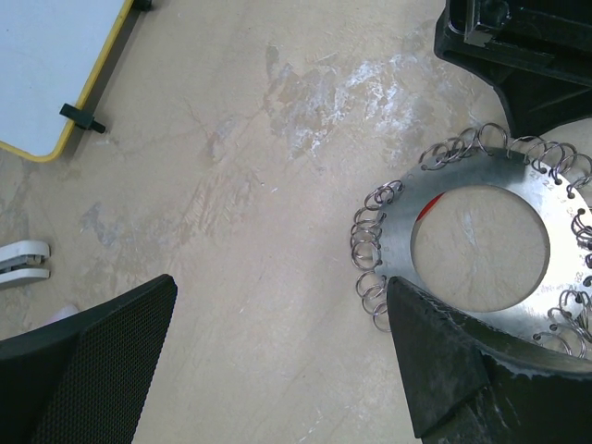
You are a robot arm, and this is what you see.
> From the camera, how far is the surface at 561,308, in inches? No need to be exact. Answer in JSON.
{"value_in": 9}
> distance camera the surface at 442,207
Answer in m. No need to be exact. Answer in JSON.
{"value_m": 0.26}
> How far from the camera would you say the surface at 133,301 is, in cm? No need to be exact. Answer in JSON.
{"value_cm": 11}
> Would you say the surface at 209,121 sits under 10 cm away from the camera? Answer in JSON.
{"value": false}
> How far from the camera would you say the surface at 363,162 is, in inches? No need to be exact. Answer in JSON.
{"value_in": 11}
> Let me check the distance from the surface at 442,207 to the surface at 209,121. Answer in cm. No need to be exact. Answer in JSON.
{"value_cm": 23}
